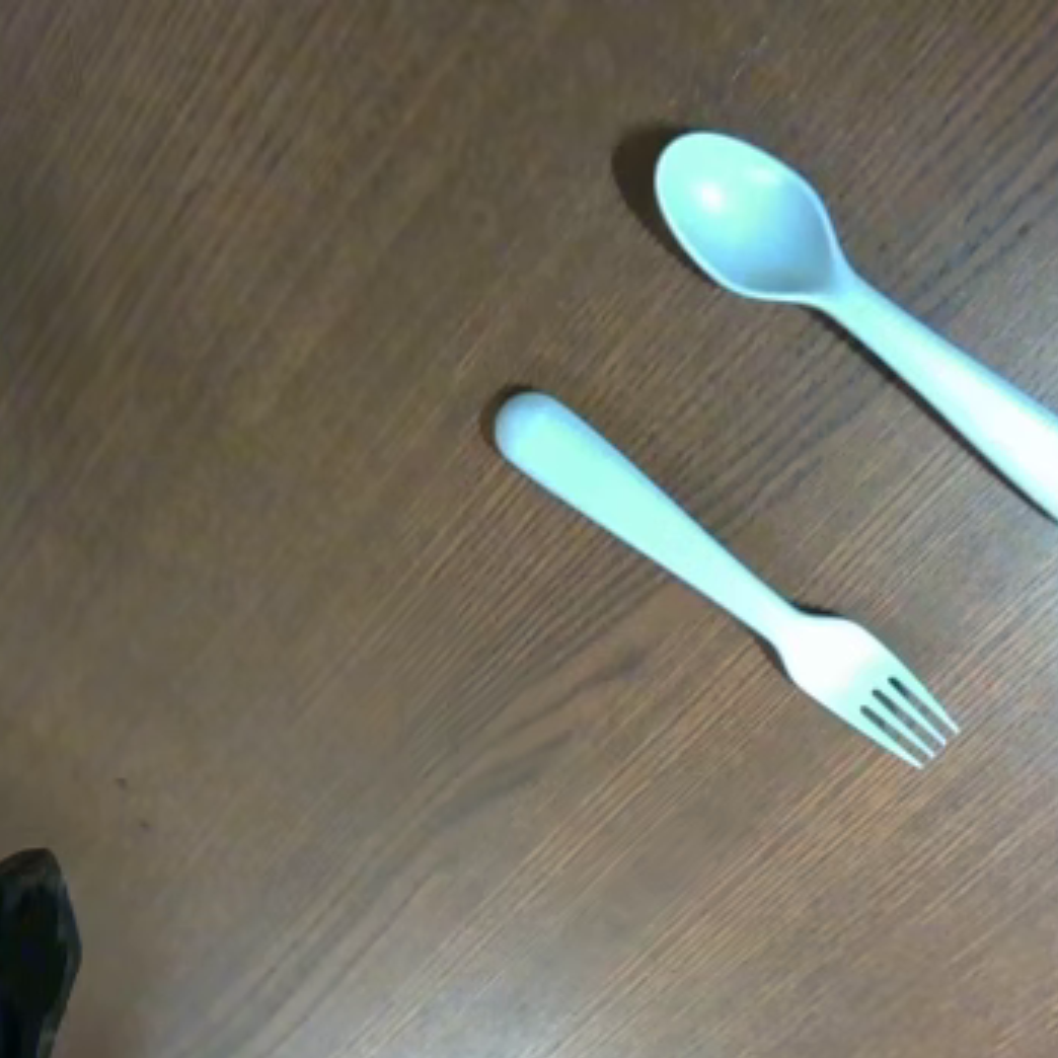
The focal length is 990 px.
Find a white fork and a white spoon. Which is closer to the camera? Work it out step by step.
White fork: at (837, 658), depth ≈ 29.2 cm
White spoon: at (743, 208), depth ≈ 25.8 cm
Comparison: 25.8 < 29.2
Answer: white spoon
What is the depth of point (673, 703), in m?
0.31
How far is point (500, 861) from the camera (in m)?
0.33
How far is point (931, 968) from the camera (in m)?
0.32
